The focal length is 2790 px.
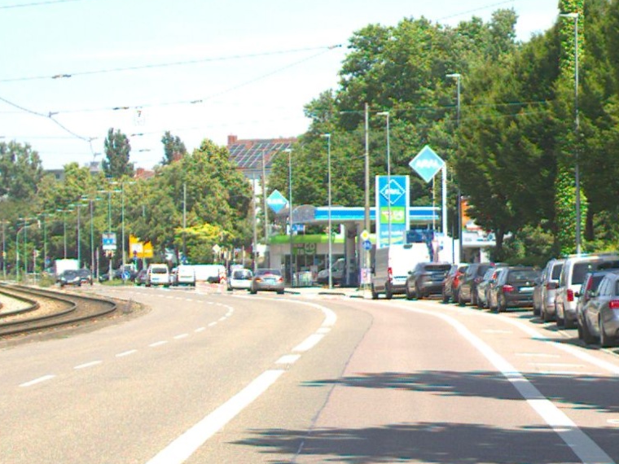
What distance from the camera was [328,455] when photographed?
21.9 m

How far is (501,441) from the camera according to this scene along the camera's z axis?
2381cm

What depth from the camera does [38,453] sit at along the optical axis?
22408 millimetres

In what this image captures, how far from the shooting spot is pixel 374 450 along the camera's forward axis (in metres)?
22.3

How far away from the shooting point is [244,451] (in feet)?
72.3

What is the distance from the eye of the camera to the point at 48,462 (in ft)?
70.2
